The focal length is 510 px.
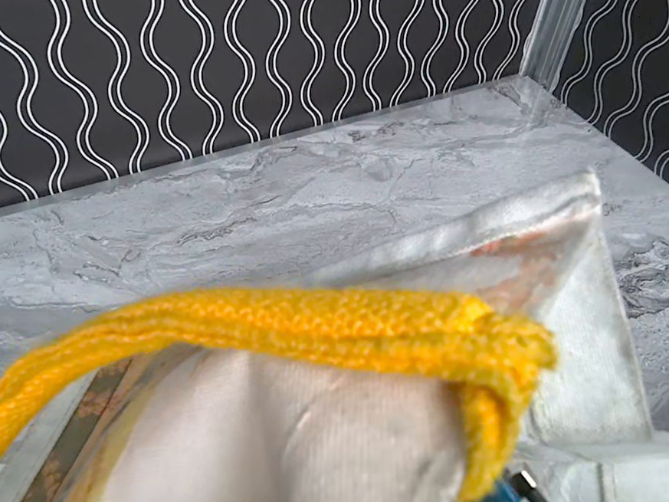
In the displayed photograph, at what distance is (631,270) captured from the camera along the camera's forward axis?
47.2 centimetres

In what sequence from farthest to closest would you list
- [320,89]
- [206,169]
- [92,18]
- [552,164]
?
[320,89], [552,164], [206,169], [92,18]

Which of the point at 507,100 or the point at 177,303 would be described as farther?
the point at 507,100

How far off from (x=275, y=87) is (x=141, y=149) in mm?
158

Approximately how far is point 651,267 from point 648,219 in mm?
65

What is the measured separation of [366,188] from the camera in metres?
0.529

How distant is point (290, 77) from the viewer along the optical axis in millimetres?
580

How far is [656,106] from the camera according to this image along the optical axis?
617 mm

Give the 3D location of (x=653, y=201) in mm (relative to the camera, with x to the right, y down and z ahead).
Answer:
(321, -45, 537)

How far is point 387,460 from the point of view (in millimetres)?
75

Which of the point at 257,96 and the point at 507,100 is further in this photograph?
the point at 507,100

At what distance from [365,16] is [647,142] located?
0.361 metres

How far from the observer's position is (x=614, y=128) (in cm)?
67.2

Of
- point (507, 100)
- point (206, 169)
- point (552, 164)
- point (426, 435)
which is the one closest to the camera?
point (426, 435)

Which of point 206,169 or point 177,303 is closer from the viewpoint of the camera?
point 177,303

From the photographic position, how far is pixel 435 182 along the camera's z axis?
54.2 centimetres

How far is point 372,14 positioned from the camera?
22.97 inches

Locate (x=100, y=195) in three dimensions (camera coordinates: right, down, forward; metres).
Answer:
(-0.230, -0.049, 0.501)

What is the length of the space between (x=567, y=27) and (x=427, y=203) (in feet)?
1.151

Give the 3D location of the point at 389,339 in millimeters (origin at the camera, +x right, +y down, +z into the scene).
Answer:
(9, 13, 81)

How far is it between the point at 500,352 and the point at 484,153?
53.5cm

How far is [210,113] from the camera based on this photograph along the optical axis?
0.561 m

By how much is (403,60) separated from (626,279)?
343mm
